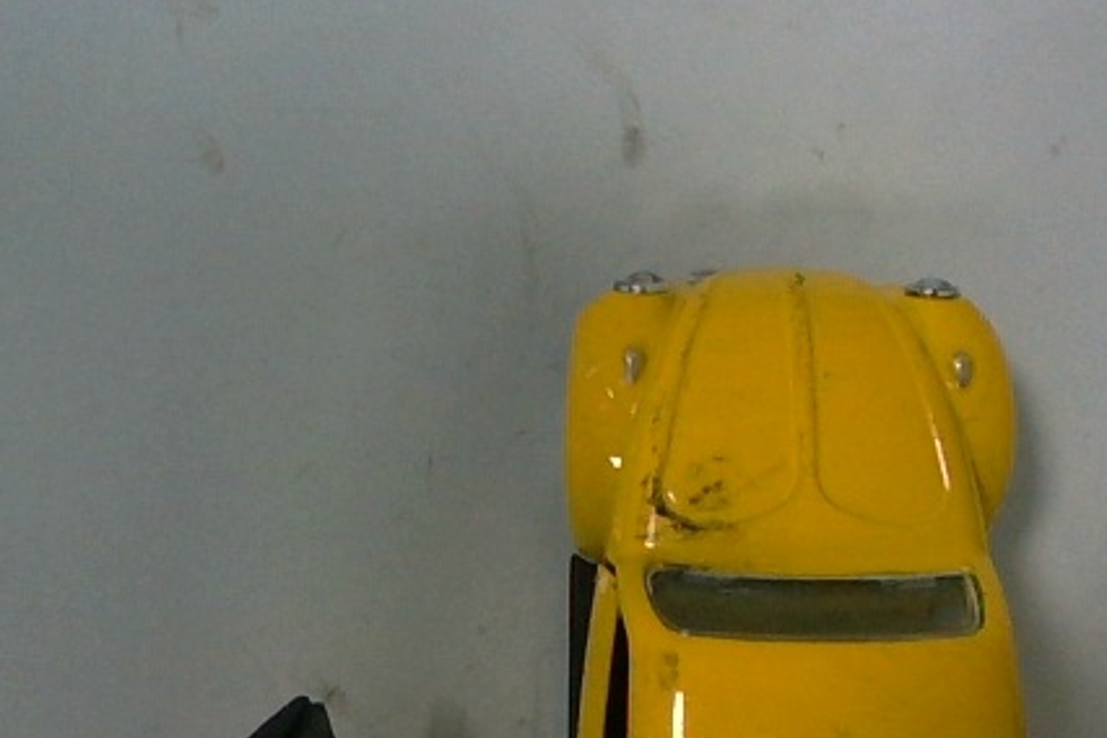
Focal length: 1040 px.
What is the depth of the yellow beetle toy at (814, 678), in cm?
9.3
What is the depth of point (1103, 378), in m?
0.140
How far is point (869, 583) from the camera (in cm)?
9.4
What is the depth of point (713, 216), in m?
0.141
